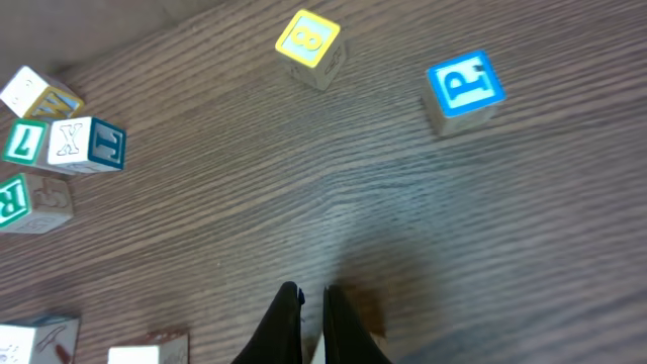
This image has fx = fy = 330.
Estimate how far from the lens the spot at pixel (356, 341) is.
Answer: Somewhere near 6.3 cm.
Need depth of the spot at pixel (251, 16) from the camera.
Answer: The depth is 23.3 cm.
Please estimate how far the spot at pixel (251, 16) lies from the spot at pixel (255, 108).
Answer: Estimated: 7.1 cm.
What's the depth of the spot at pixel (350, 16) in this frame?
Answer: 21.6 cm or so.
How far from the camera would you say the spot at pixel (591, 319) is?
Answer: Its depth is about 15.6 cm.
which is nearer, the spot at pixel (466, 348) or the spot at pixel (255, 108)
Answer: The spot at pixel (466, 348) is in front.
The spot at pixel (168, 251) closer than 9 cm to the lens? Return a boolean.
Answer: false
